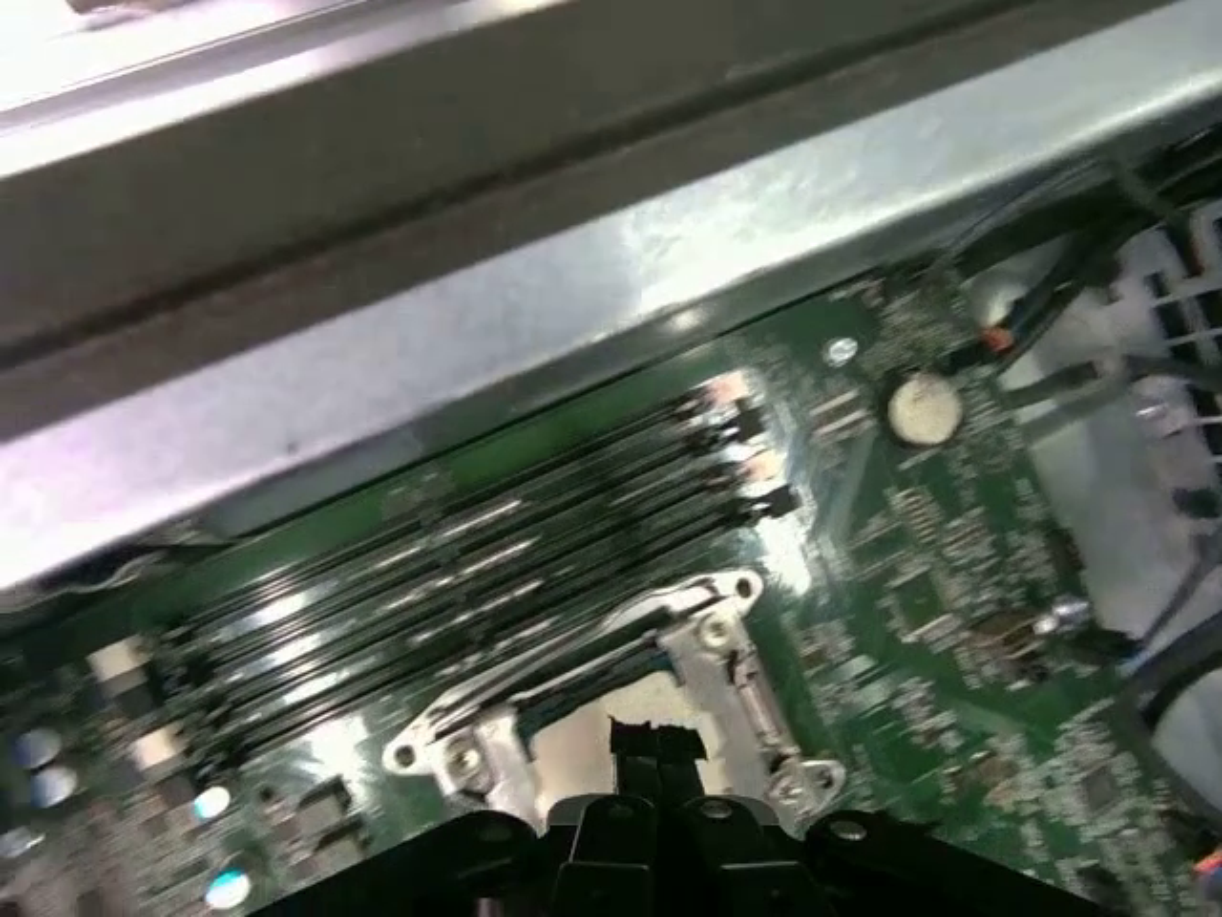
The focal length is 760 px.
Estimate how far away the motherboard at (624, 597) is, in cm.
20.2
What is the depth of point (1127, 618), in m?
0.238
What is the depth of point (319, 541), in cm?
18.2
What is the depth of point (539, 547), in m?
0.190
